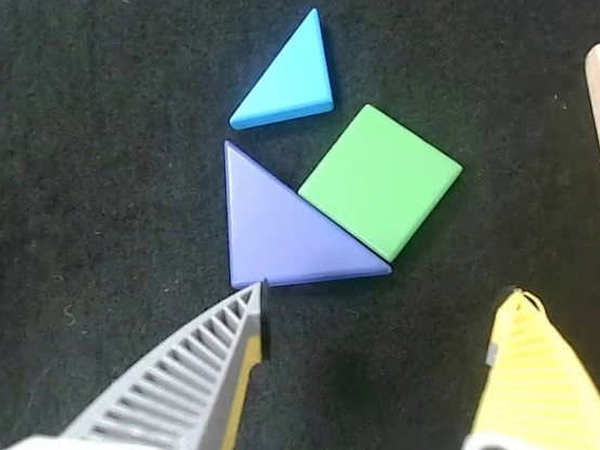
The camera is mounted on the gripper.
What is the Euclidean distance between the spot at pixel (253, 32) and the spot at pixel (508, 72)?
Options: 4.2 cm | 8.5 cm
8.5 cm
What is the Euclidean distance between the spot at pixel (384, 108) and the spot at pixel (447, 192)?
Options: 16.0 cm | 7.3 cm | 1.5 cm | 3.4 cm
3.4 cm
What is the Euclidean distance between the spot at pixel (567, 170) and the spot at pixel (310, 357)?
Options: 4.6 cm | 9.2 cm
9.2 cm
Pick the farther one: the spot at pixel (253, 32) or the spot at pixel (447, 192).
Options: the spot at pixel (447, 192) | the spot at pixel (253, 32)
the spot at pixel (253, 32)
Quick one: depth of the spot at pixel (310, 357)?
Options: 14.3 cm | 4.9 cm | 24.3 cm | 8.4 cm
14.3 cm
Depth estimate for the spot at pixel (247, 275), please.
Options: 14.1 cm | 20.8 cm
14.1 cm
